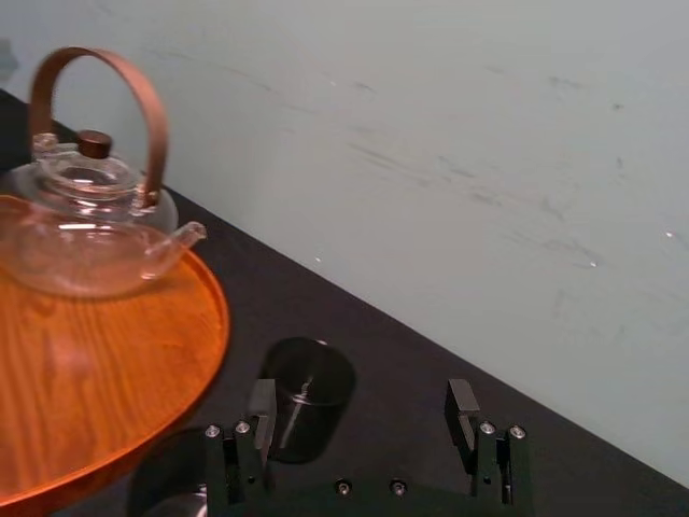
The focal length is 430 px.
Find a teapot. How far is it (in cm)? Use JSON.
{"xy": [89, 221], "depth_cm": 32.3}
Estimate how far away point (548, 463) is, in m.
0.371
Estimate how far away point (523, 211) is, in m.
0.414
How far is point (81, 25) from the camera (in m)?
0.590
